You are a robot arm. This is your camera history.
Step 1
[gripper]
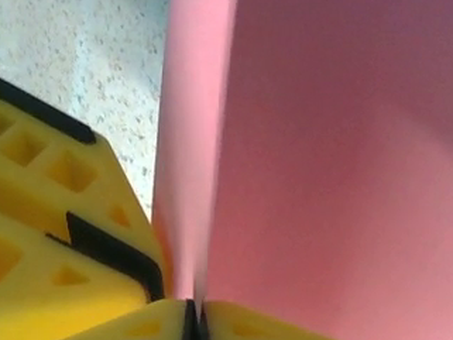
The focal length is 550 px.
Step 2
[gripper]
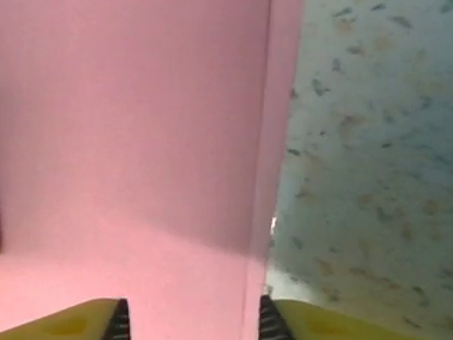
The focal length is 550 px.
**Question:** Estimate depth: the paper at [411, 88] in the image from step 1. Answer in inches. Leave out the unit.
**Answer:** 5

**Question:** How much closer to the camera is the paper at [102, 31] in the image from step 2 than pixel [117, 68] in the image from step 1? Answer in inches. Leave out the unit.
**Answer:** 6

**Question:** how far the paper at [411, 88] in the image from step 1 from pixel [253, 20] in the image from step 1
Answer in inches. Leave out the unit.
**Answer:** 2

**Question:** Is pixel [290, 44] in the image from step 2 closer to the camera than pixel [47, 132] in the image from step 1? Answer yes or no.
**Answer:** yes

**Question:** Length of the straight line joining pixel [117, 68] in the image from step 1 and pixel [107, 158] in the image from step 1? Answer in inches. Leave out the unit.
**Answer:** 5

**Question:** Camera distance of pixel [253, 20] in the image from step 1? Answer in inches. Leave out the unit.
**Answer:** 6

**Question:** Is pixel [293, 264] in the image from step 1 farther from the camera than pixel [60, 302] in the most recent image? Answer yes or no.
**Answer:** yes

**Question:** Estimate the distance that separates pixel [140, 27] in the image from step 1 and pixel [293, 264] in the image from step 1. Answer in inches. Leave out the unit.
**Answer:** 5

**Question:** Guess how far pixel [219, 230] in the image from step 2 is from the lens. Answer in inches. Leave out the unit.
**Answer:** 4

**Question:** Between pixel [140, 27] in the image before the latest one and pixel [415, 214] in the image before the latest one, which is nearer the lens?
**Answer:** pixel [415, 214] in the image before the latest one

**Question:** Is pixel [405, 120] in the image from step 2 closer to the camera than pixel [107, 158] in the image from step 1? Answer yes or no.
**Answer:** yes

